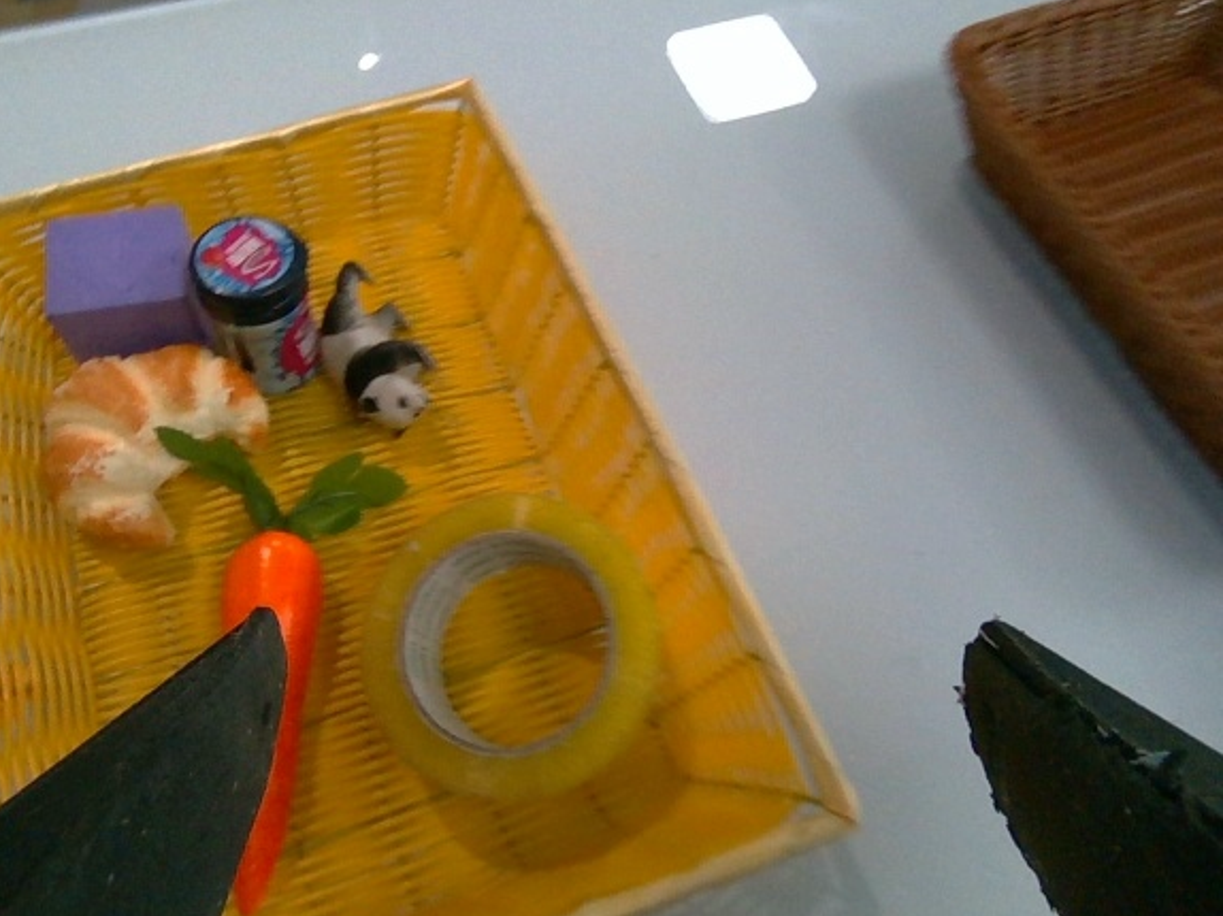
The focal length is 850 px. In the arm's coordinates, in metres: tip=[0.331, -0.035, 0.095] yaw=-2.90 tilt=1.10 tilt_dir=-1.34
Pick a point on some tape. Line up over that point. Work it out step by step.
Tape: at (631, 659)
Where the gripper would land: (532, 886)
Offset right in the picture ≈ 0.031 m
Offset up in the picture ≈ 0.068 m
Picture right, in the arm's axes = (cos(yaw), sin(yaw)) = (cos(-2.90), sin(-2.90)) = (-0.971, -0.239)
Picture up, in the arm's axes = (-sin(yaw), cos(yaw)) = (0.239, -0.971)
Move = offset right × picture right + offset up × picture up = 0.031 × (-0.971, -0.239) + 0.068 × (0.239, -0.971) = (-0.014, -0.073) m
New position = tip + move = (0.331, -0.035) + (-0.014, -0.073) = (0.317, -0.108) m
Distance to move = √((-0.014)² + (-0.073)²) = 0.074 m
Lined up to begin with (within 0.02 m)? 0.074 ≥ 0.02, so no
